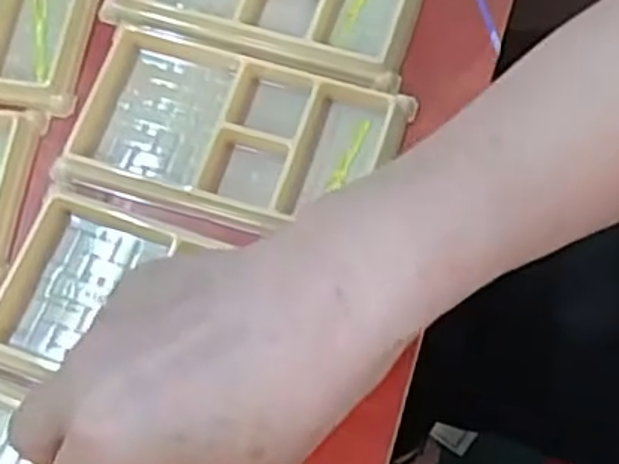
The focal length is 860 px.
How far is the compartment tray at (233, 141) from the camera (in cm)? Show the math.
Edge pixels: (96, 77), (397, 154)
Actual span ≈ 13.4 cm
Span in the image = √((397 - 96)² + (154 - 77)²) = 311 px
Distance = focal length · actual span / span in the image = 860 · 13.4 / 311 = 37.1 cm
